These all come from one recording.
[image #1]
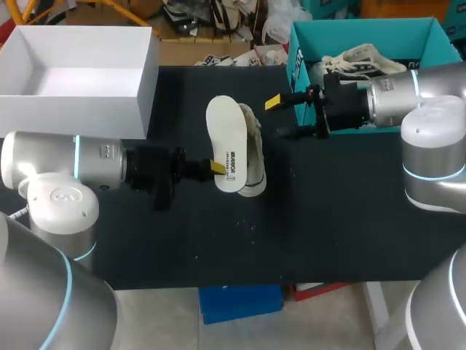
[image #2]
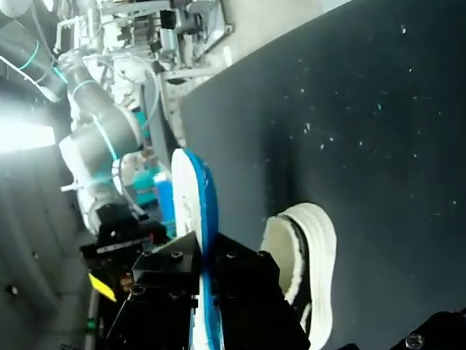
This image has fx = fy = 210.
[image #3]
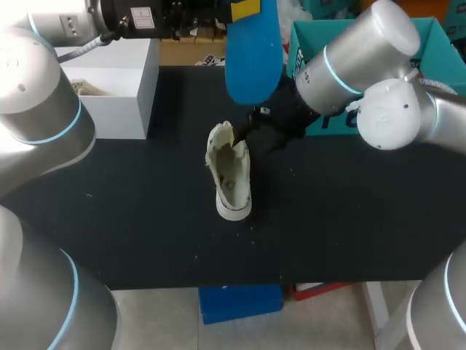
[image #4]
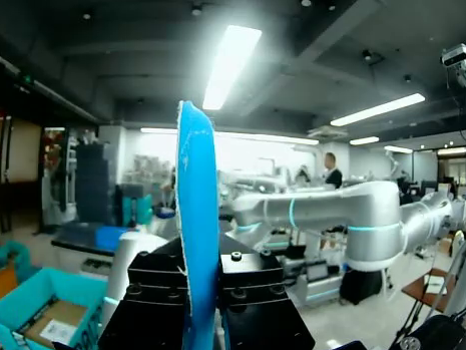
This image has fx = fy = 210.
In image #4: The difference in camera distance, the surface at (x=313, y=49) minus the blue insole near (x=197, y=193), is 75.1 inches.
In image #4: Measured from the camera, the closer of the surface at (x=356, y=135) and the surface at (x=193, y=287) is the surface at (x=193, y=287).
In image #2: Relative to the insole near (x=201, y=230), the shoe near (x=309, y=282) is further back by 3.8 inches.
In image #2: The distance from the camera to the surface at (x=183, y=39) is 100.1 inches.
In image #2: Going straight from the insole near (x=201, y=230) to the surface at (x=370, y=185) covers 5.8 inches.
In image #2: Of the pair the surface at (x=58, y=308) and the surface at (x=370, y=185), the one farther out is the surface at (x=58, y=308).
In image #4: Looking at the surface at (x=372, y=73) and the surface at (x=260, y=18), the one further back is the surface at (x=372, y=73).
